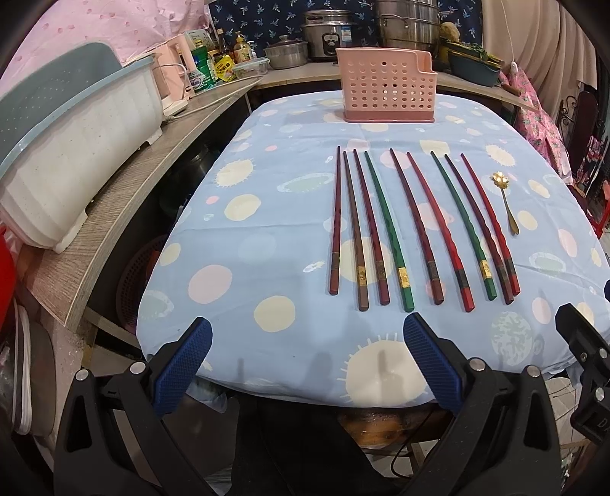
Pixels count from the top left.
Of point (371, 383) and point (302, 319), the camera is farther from point (302, 319).
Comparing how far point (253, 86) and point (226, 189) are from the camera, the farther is point (253, 86).
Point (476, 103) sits 0.46 m from the camera.
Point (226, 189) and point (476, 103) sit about 0.73 m from each other.
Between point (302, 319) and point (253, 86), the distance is 0.68 m.
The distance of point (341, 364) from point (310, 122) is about 0.42 m.
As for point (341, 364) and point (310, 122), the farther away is point (310, 122).
